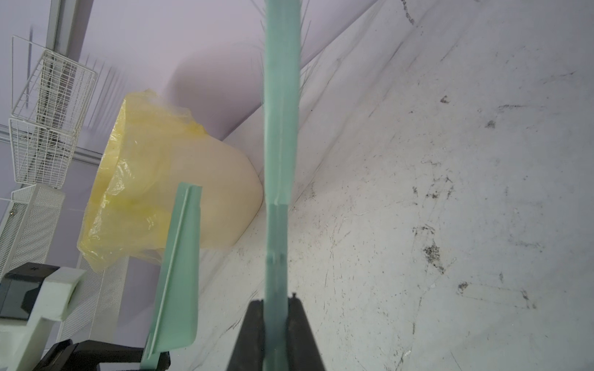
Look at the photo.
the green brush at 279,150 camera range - 7 cm
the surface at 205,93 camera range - 57 cm
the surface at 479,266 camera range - 26 cm
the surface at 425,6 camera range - 35 cm
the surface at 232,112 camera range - 63 cm
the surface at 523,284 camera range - 24 cm
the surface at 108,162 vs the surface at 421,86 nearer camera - The surface at 421,86
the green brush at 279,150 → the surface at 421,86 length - 33 cm
